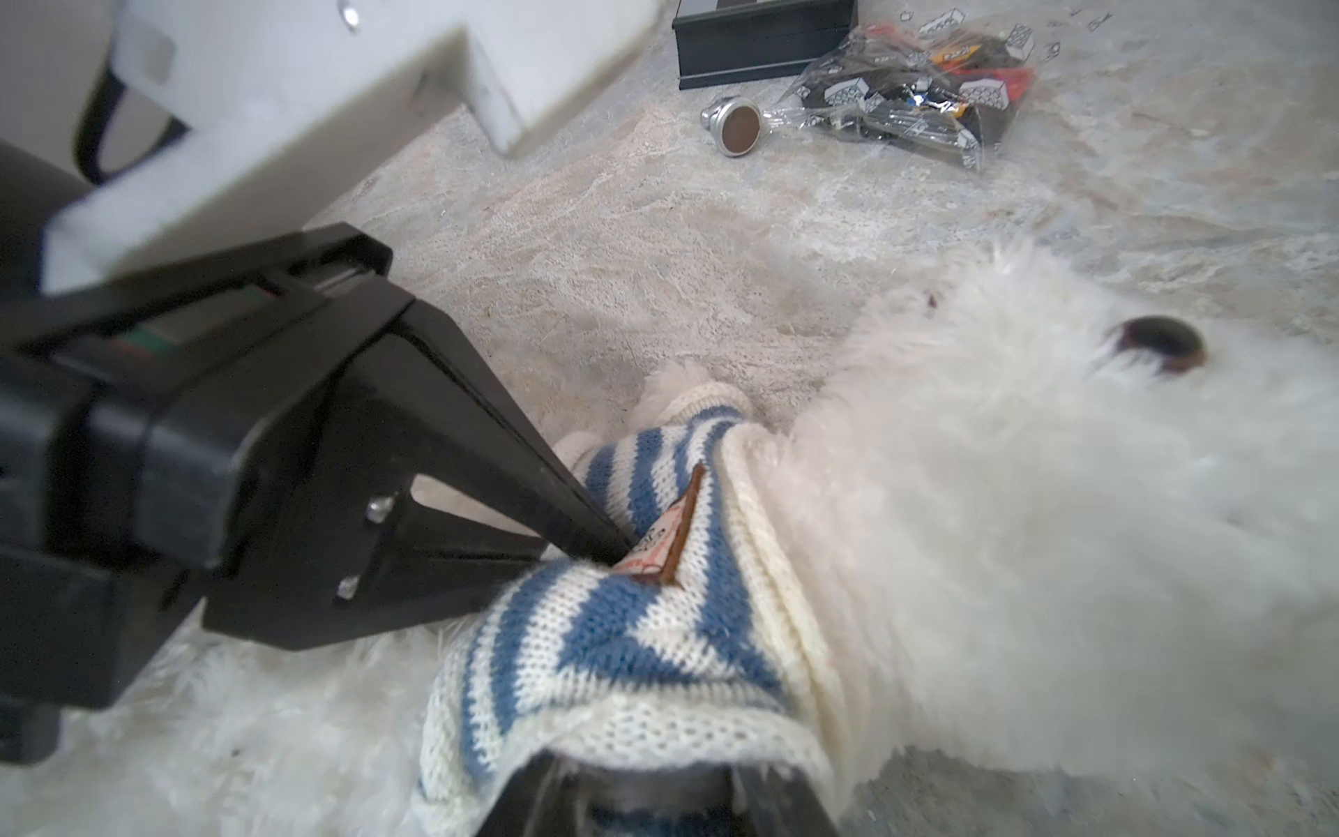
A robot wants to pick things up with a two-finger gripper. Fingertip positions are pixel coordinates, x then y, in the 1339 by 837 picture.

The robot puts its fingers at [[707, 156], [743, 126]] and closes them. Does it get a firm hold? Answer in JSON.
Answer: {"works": true}

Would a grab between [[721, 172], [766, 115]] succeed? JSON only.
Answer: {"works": false, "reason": "blocked"}

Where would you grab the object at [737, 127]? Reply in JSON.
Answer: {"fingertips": [[690, 121], [764, 149]]}

